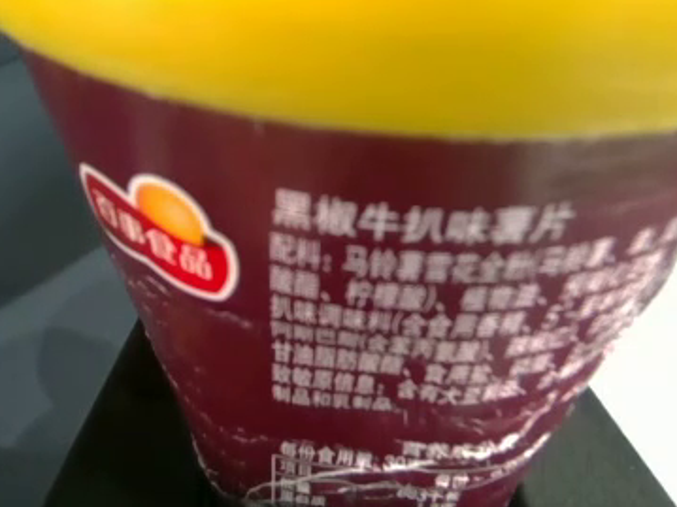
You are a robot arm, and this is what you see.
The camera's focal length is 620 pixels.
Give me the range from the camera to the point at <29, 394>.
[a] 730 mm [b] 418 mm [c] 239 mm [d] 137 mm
c
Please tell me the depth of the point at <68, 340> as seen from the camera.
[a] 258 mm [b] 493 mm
a
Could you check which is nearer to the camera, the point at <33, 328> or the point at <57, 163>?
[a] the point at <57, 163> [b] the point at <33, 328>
b
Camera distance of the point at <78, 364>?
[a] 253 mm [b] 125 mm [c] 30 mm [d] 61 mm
a
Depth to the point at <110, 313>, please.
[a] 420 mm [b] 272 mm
b
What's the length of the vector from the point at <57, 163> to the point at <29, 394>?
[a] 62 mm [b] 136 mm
b
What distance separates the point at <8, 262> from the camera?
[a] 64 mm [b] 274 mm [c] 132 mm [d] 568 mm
b
